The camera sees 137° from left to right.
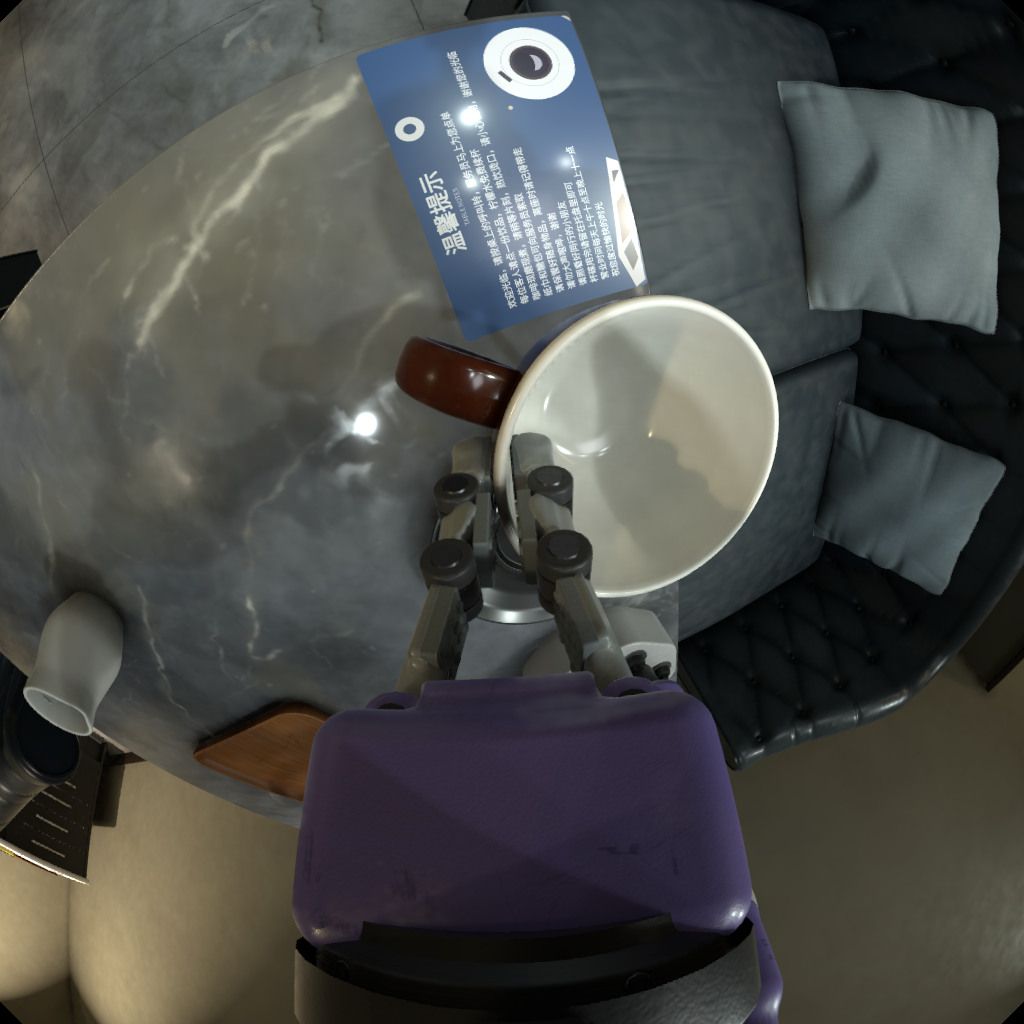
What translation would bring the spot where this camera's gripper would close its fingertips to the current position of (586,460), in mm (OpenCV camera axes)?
(36, -14, 60)

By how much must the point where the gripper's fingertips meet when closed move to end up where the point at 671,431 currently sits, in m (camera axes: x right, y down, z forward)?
(0.073, -0.026, 0.048)

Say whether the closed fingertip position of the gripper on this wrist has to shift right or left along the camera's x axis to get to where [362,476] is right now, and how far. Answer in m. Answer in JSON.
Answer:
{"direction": "left", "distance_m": 0.085}

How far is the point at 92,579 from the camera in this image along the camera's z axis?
213 millimetres

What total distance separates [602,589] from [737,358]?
0.312ft

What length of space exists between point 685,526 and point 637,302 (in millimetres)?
98

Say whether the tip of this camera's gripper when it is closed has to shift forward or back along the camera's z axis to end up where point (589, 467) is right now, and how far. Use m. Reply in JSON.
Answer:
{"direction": "forward", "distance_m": 0.060}

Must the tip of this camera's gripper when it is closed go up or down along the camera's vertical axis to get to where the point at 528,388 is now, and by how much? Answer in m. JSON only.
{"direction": "up", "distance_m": 0.022}

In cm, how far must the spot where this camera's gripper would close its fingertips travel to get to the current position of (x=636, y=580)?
6.6

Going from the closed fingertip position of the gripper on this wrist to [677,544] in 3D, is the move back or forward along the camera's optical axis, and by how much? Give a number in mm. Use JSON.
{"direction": "forward", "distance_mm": 34}

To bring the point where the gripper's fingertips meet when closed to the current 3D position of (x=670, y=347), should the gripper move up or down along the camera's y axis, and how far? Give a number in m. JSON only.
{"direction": "up", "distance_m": 0.055}

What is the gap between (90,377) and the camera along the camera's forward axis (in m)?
0.148

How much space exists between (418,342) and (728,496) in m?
0.128

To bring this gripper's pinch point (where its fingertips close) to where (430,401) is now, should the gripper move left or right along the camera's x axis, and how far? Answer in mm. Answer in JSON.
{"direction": "left", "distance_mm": 19}

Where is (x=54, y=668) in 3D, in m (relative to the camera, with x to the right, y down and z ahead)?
(-0.314, 0.107, 0.155)

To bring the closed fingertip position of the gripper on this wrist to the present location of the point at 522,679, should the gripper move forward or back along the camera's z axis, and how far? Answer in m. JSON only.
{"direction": "back", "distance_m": 0.066}

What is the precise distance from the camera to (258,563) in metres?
0.251

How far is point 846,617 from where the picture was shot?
3.168ft

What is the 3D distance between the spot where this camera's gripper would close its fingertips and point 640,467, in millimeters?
84

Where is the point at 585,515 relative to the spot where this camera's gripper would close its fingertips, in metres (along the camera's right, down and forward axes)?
(0.034, 0.011, 0.050)
